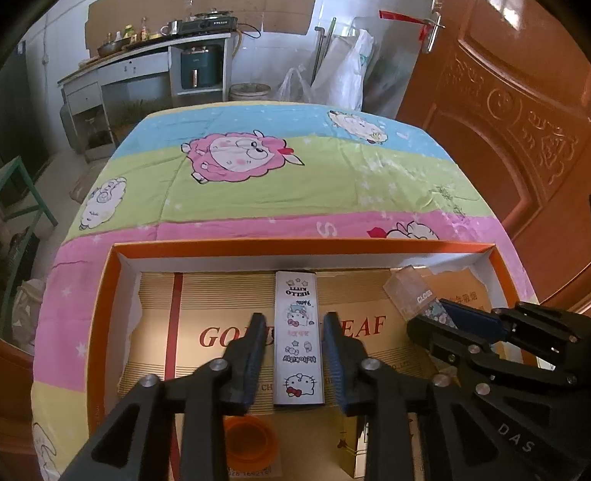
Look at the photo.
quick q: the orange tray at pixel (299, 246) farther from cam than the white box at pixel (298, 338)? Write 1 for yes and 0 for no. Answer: 1
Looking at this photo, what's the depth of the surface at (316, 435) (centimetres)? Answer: 9.0
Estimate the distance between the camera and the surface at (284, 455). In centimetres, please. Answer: 8.1
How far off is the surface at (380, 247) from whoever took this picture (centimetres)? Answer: 14.2
